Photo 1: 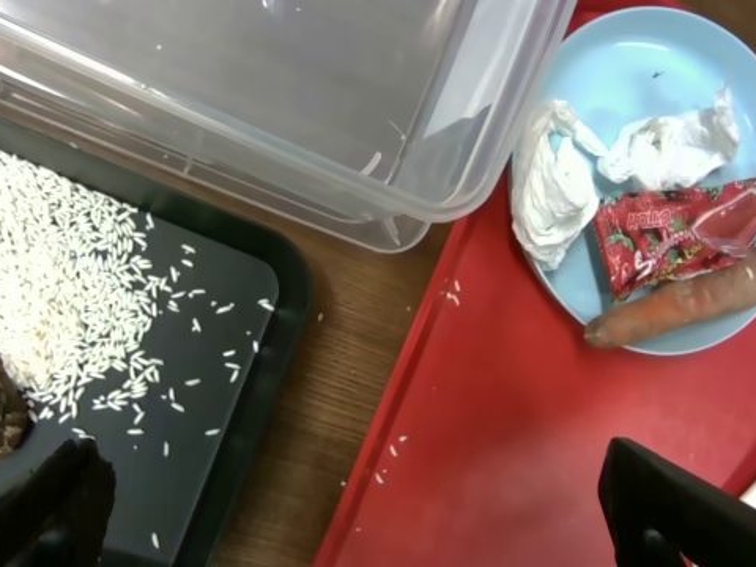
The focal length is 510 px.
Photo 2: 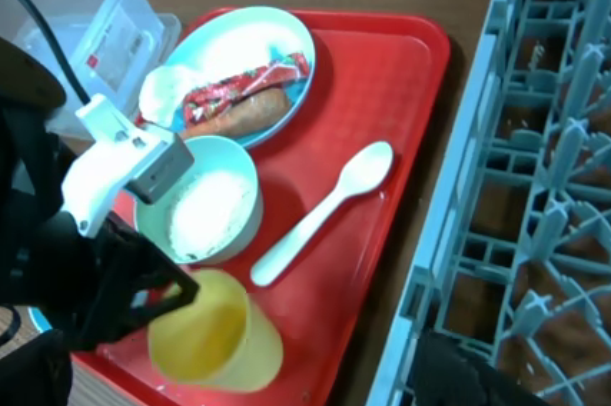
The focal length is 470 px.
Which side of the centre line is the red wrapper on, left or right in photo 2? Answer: left
